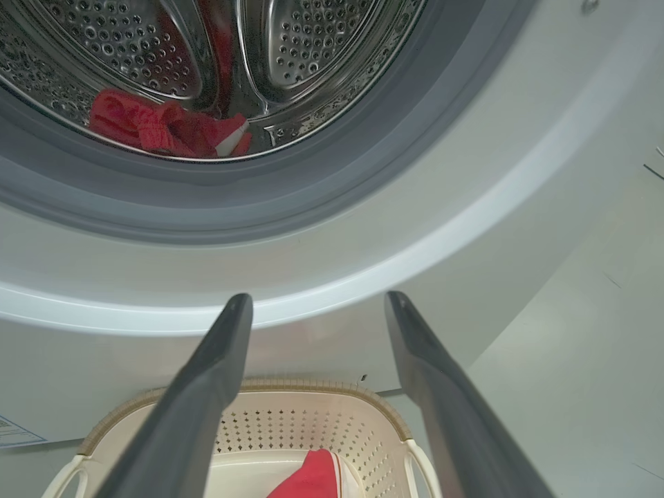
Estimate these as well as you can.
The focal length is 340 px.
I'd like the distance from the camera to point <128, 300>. 221 mm.
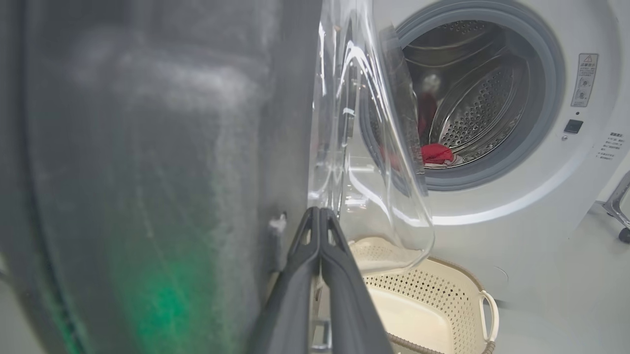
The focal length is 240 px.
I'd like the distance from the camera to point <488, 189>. 441 mm.
